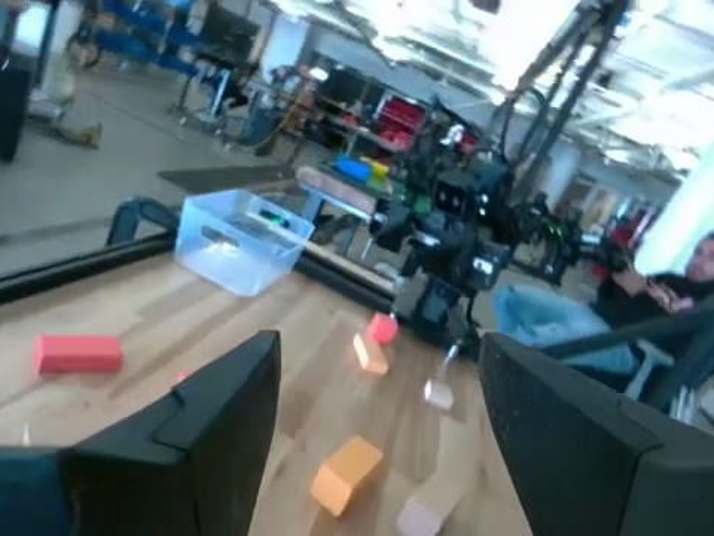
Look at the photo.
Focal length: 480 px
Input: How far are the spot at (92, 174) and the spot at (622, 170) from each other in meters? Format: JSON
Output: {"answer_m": 4.06}
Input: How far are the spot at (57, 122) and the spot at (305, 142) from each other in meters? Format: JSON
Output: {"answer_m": 2.02}
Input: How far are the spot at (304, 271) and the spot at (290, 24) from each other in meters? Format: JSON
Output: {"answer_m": 4.10}
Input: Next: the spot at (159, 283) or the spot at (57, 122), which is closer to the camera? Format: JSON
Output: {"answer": "spot at (159, 283)"}
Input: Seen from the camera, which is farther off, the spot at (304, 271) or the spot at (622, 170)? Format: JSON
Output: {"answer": "spot at (622, 170)"}
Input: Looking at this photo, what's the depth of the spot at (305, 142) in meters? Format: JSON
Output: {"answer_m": 4.50}
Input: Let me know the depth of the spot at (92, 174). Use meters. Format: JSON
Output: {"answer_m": 3.18}
